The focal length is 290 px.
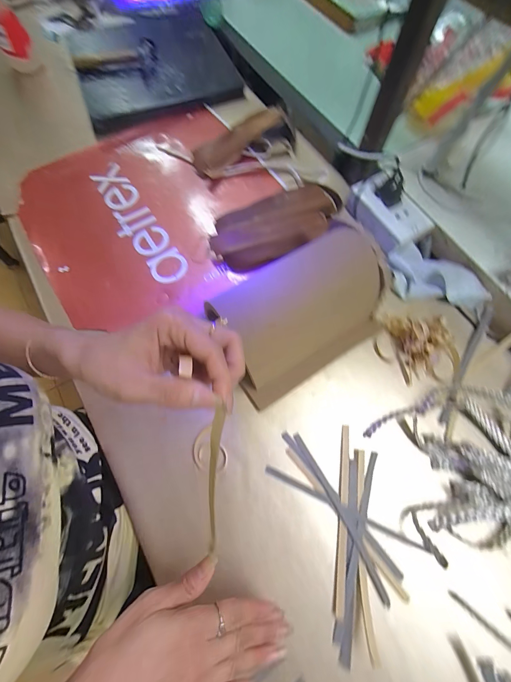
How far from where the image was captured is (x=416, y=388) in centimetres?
37.8

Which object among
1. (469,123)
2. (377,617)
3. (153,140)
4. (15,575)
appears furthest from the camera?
(153,140)

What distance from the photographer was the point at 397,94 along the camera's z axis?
0.374 metres

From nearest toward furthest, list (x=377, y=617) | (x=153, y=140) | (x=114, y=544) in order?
(x=377, y=617), (x=114, y=544), (x=153, y=140)

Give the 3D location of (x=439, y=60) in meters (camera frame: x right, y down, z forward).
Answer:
(0.231, -0.353, 0.361)

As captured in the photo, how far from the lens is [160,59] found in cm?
58.6

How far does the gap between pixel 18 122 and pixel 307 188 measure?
783 mm

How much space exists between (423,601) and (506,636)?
3.29 inches

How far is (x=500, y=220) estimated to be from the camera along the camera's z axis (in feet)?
1.438

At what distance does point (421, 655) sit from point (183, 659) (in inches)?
9.36

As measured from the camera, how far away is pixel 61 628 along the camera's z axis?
0.275 m

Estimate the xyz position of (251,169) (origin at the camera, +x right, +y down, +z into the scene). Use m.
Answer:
(-0.007, -0.296, 0.496)

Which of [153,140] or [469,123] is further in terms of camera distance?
[153,140]

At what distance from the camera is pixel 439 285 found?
1.340ft

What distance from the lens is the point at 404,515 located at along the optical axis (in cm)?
33.4

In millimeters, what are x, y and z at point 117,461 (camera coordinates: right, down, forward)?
(-166, 145, 345)

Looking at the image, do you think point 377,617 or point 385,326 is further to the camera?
point 385,326

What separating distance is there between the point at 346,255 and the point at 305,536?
12.56 inches

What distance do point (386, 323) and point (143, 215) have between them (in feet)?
1.378

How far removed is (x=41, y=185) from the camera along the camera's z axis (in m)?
0.496

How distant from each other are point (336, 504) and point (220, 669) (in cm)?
17.2

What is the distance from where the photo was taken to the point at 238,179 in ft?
1.639

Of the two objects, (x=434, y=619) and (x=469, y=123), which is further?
(x=469, y=123)
